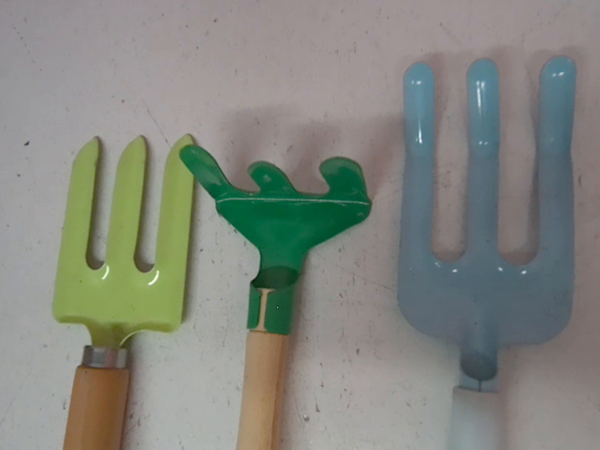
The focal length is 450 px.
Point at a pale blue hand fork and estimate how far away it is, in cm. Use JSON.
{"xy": [481, 302], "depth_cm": 17.2}
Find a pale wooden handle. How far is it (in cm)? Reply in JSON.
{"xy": [96, 408], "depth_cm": 19.6}
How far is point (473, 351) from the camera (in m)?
0.17
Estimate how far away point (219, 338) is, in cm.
20.7
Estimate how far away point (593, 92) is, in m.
0.18
